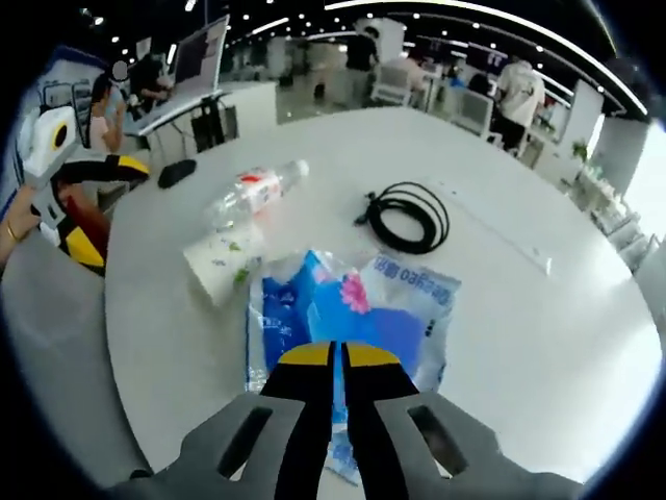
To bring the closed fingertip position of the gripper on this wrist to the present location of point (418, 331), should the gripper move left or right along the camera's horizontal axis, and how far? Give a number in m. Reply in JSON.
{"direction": "right", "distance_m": 0.064}

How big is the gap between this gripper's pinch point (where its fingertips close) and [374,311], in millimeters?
71

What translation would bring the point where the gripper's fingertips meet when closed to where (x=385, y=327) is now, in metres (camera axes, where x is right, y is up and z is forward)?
(0.032, -0.017, 0.057)

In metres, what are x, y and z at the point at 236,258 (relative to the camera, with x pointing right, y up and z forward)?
(-0.090, -0.011, 0.183)

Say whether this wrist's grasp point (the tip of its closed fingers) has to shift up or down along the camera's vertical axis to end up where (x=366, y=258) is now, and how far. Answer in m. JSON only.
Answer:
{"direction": "up", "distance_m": 0.041}

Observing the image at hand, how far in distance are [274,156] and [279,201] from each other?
0.165 meters

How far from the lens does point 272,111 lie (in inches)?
65.69

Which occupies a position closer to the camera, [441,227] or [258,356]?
[258,356]

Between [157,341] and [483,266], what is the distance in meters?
0.407

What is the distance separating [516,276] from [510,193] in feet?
0.916

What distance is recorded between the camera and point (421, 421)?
0.048 m

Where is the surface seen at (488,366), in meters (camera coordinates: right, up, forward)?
(0.155, -0.122, 0.162)

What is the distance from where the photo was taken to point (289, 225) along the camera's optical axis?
285 millimetres

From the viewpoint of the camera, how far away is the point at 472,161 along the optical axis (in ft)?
1.579

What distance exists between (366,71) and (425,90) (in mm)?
892

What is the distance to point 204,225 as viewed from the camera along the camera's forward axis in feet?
0.920

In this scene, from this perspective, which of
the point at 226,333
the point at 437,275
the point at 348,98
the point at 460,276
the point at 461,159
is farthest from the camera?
the point at 348,98

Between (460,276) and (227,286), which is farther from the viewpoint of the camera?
(460,276)

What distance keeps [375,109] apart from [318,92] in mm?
3906

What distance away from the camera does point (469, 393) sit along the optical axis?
0.479 ft

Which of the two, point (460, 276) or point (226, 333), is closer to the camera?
point (226, 333)

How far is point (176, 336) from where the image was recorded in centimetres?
17.1

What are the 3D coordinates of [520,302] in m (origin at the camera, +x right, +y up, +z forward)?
(0.242, -0.074, 0.210)

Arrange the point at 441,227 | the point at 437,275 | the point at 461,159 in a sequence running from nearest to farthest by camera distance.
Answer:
the point at 437,275, the point at 441,227, the point at 461,159

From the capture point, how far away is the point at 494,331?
18.7cm

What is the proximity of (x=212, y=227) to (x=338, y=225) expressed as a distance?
0.576 ft

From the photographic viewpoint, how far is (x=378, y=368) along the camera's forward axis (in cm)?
8.0
